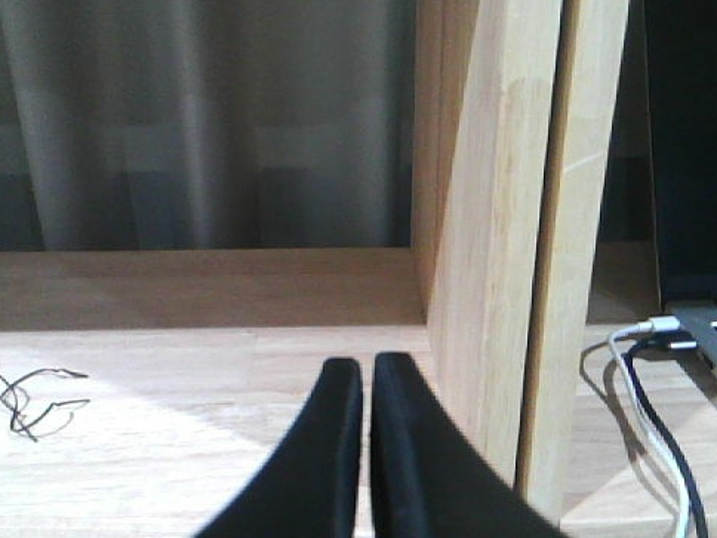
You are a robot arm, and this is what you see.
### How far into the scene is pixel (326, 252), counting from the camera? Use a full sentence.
The range from the camera to pixel (326, 252) is 58.8 cm.

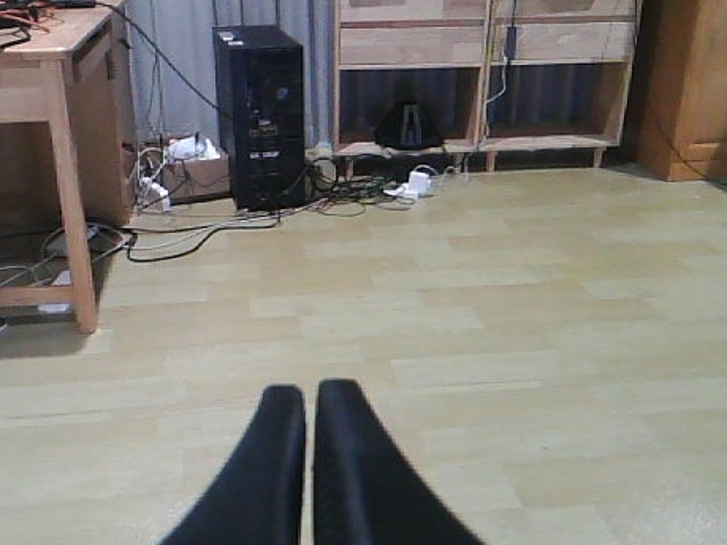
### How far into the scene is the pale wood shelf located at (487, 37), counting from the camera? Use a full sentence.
The range from the camera to the pale wood shelf located at (487, 37) is 272.6 cm.

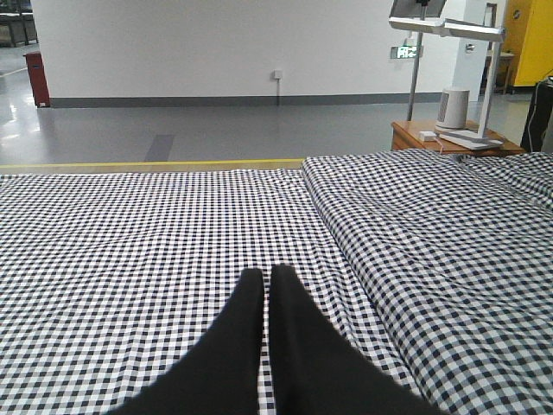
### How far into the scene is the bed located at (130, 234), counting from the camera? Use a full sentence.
The range from the camera to the bed located at (130, 234) is 106.8 cm.

